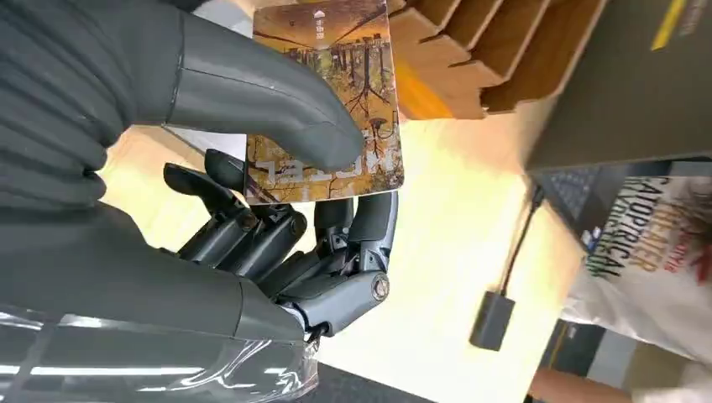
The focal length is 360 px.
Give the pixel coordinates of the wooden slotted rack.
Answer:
(496,50)

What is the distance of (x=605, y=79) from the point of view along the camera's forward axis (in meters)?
0.387

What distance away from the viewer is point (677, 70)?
32.0 cm

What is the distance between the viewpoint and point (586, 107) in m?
0.391
